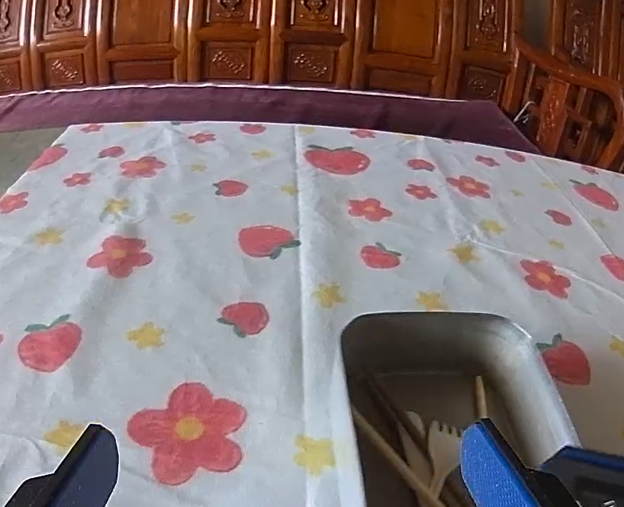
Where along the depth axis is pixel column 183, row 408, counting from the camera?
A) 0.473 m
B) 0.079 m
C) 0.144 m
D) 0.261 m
D) 0.261 m
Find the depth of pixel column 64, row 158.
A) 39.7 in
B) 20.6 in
B) 20.6 in
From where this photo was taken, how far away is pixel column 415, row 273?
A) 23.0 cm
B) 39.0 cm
B) 39.0 cm
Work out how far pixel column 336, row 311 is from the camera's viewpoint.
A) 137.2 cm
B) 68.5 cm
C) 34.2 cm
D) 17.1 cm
C) 34.2 cm
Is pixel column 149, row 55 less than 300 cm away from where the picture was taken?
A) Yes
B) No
A) Yes
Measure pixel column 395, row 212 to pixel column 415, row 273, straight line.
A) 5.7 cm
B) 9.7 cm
B) 9.7 cm
